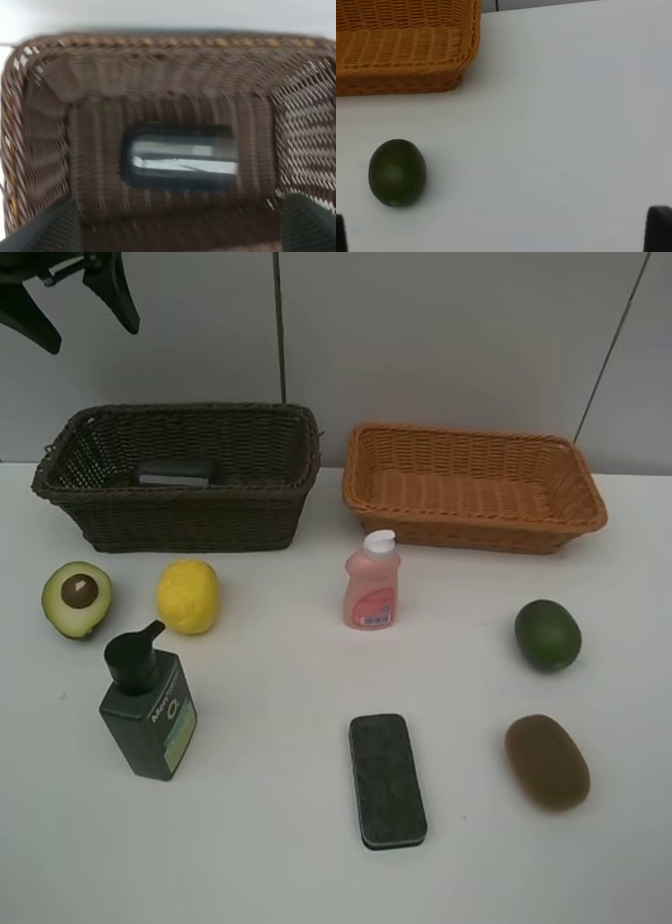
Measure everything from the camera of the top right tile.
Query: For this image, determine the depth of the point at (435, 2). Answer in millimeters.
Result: 617 mm
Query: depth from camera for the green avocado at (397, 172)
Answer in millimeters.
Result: 403 mm
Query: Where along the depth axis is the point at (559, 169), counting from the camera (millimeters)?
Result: 455 mm
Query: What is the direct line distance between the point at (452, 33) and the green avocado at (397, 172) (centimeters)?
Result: 29.6 cm
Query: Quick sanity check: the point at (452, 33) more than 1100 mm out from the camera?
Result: no
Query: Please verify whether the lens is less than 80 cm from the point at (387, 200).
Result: yes
